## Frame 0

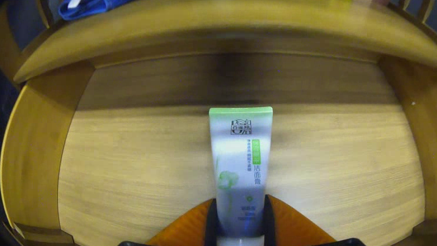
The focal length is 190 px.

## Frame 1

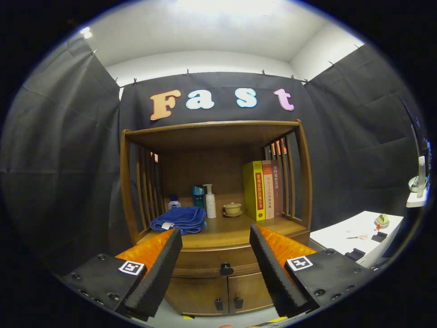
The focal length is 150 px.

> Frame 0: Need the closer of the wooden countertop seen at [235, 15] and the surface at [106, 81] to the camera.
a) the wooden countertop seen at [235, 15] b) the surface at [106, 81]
a) the wooden countertop seen at [235, 15]
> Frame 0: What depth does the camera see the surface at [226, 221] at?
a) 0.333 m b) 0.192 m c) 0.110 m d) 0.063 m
c) 0.110 m
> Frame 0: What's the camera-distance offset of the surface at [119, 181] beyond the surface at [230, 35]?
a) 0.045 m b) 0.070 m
b) 0.070 m
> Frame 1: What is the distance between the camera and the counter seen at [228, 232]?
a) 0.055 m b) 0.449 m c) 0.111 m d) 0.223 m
b) 0.449 m
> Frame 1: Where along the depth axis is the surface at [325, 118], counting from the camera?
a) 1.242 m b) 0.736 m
a) 1.242 m
